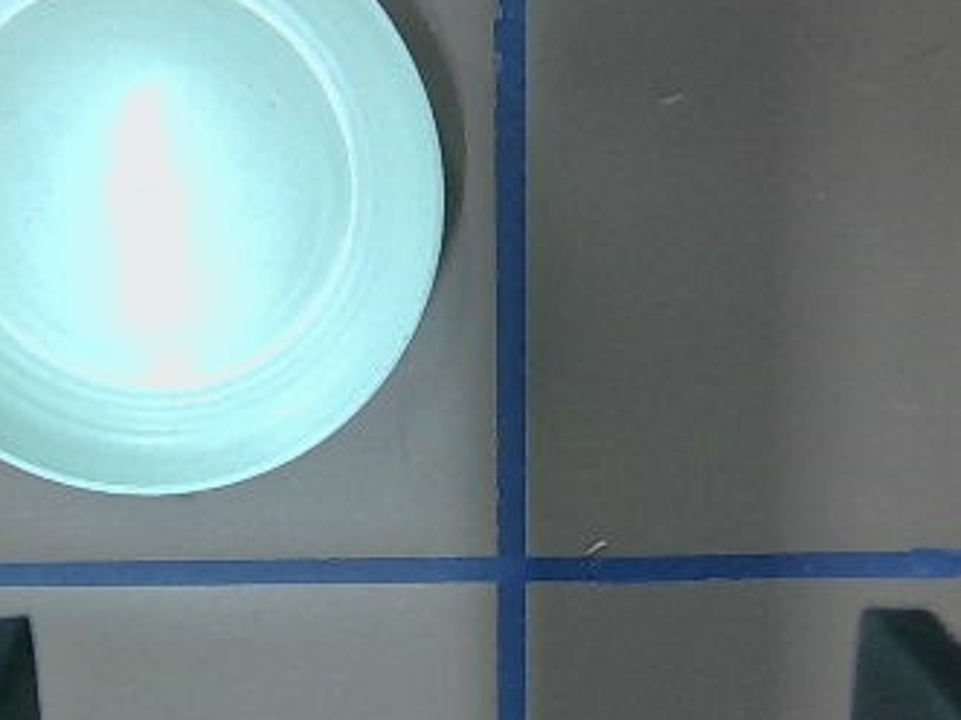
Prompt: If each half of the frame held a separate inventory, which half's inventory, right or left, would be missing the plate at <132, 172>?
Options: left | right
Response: right

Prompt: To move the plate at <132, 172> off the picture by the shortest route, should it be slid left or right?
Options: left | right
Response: left

